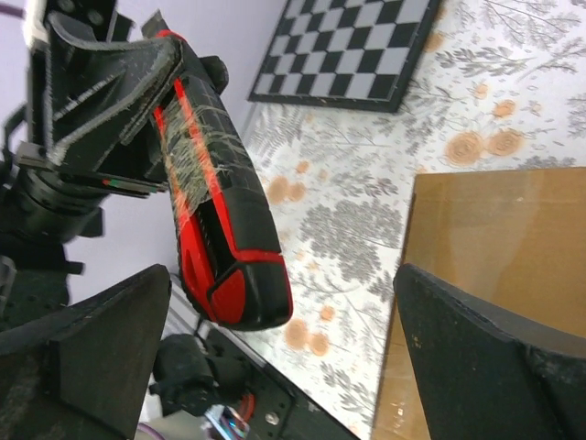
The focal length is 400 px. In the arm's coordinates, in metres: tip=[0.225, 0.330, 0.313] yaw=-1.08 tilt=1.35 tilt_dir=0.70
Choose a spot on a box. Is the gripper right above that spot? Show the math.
Box: pixel (515, 236)
Where the gripper would land: (281, 273)
Offset right in the picture ≈ 0.052 m
Offset up in the picture ≈ 0.042 m
Picture right, in the arm's axes = (cos(yaw), sin(yaw)) = (cos(-1.08), sin(-1.08)) = (0.471, -0.882)
Picture up, in the arm's axes = (-sin(yaw), cos(yaw)) = (0.882, 0.471)
Move = offset right × picture right + offset up × picture up = 0.052 × (0.471, -0.882) + 0.042 × (0.882, 0.471) = (0.062, -0.026) m
New position = tip + move = (0.225, 0.330) + (0.062, -0.026) = (0.287, 0.304) m
Distance to move = √(0.062² + (-0.026)²) = 0.067 m
Lined up (within 0.02 m)? 0.067 ≥ 0.02, so no
